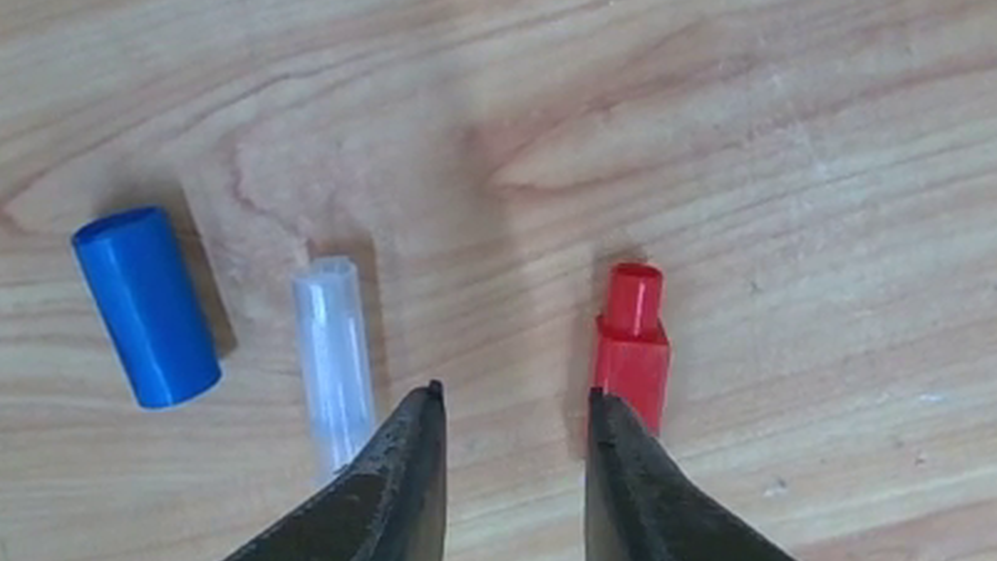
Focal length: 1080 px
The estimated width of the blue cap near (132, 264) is 0.6 in.
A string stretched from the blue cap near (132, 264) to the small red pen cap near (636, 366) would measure 3.3 in.
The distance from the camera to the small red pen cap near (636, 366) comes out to 7.2 in.
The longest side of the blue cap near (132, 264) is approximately 1.3 in.
